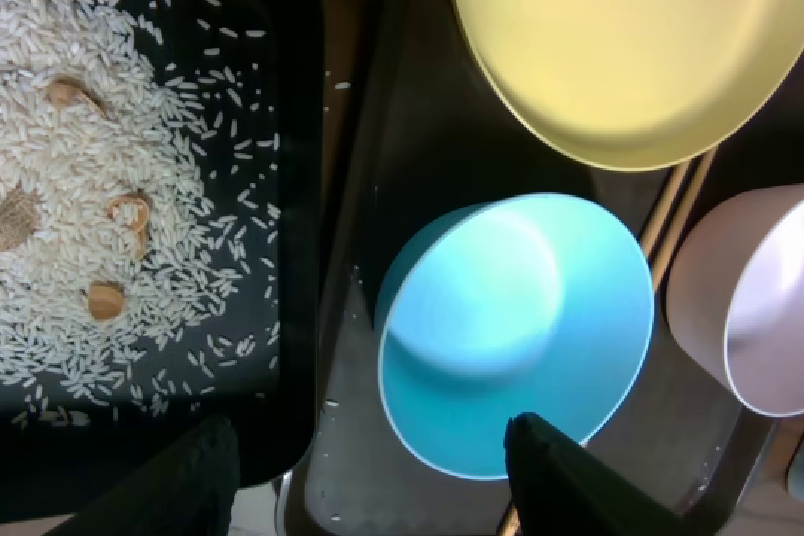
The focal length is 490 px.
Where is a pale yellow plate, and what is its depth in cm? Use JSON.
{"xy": [630, 79], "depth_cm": 21.9}
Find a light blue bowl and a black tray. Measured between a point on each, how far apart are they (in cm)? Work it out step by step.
Light blue bowl: at (515, 307), depth ≈ 23.5 cm
Black tray: at (2, 475), depth ≈ 17.3 cm
Gap across the image ≈ 21.2 cm
Depth gap = 23.5 - 17.3 = 6.2 cm
Straight-line distance = √(gap across the image² + depth gap²) = √(21.2² + 6.2²) = 22.1 cm
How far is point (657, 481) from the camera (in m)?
0.301
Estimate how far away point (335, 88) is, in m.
0.188
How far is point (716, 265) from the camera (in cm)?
22.6
